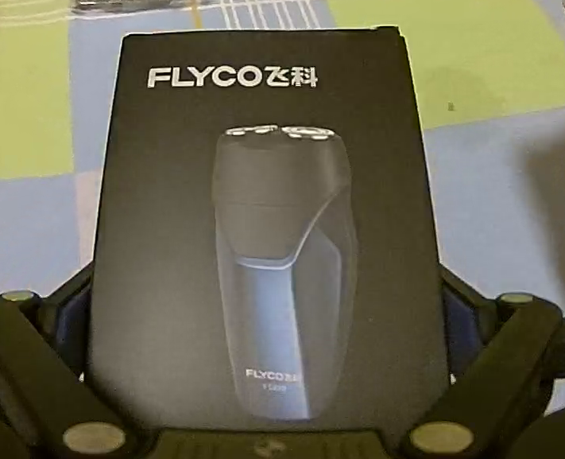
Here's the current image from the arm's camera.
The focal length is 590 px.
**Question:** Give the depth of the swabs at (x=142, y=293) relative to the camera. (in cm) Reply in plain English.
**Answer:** The camera can't see the swabs from here.

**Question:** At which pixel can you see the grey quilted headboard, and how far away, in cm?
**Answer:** There isn't a grey quilted headboard in this view.

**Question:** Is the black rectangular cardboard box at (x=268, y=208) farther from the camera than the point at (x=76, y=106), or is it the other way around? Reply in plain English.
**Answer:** The point at (x=76, y=106) is further away.

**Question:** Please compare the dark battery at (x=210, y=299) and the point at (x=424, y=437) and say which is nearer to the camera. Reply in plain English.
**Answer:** I can't find the dark battery in this picture.

